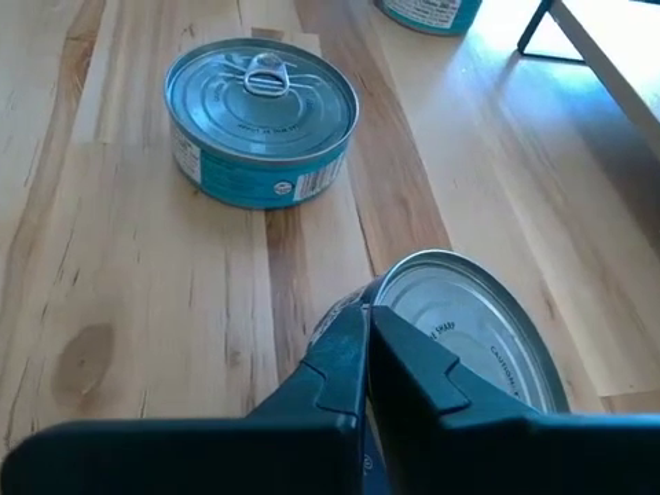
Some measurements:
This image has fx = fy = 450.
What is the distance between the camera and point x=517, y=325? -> ~14.6cm
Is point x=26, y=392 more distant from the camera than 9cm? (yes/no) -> yes
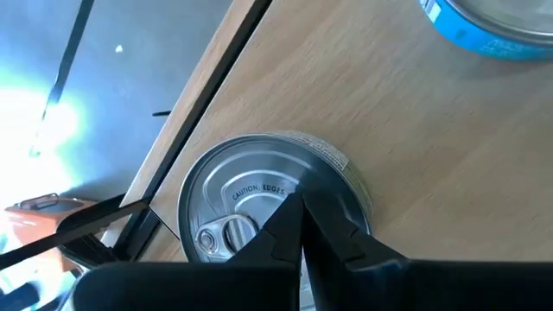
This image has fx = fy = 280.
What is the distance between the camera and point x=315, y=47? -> ~12.4cm
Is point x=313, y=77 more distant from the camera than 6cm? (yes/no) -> yes
